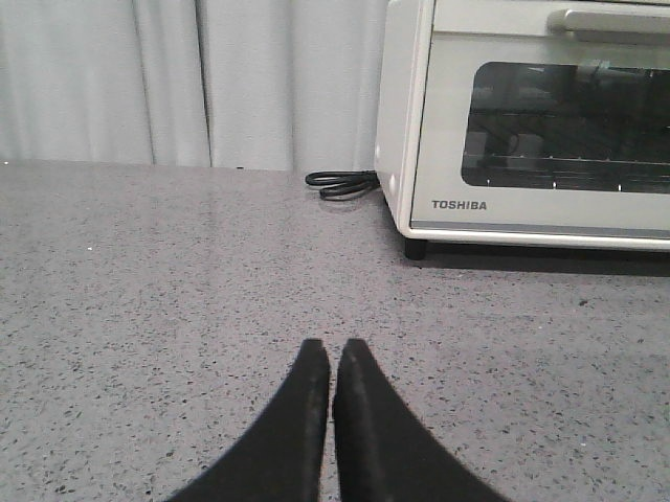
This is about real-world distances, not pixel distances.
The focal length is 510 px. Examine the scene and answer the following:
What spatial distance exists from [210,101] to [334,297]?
15.10 inches

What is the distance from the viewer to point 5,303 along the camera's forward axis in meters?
0.33

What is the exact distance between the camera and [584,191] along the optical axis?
0.38 metres

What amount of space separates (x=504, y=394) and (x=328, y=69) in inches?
18.91

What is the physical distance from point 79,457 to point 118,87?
51.8 centimetres

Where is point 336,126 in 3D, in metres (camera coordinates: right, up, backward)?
(0.001, 0.135, -0.666)

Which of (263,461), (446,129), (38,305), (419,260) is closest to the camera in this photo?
(263,461)

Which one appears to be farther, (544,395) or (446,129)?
(446,129)

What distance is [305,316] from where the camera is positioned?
1.089 ft

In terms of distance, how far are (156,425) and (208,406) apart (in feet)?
0.08

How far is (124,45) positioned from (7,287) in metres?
0.37

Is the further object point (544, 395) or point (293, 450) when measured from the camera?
point (544, 395)

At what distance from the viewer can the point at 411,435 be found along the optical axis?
0.248 feet

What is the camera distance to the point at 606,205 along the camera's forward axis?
38.2cm

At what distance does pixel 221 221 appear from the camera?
48.6 centimetres

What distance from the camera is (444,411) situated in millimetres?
254

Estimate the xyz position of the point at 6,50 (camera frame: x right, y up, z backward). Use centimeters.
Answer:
(-39.3, 21.4, -62.1)

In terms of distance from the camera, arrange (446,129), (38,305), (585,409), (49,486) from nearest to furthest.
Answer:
(49,486) < (585,409) < (38,305) < (446,129)

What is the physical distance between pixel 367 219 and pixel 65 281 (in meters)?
0.27

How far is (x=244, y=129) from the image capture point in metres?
0.65

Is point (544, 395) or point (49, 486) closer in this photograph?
point (49, 486)

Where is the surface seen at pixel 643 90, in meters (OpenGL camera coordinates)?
(0.213, 0.097, -0.361)

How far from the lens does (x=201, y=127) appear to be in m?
0.65
